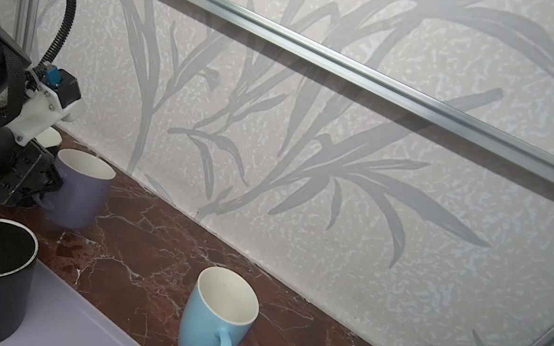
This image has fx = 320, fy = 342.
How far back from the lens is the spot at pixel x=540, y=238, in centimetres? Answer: Roughly 60.3 centimetres from the viewpoint.
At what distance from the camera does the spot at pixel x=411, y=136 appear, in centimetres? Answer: 60.4 centimetres from the camera.
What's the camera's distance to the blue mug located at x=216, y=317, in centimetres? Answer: Its depth is about 34.5 centimetres.
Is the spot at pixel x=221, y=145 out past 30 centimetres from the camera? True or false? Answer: true
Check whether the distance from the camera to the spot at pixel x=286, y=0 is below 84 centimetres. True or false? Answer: true
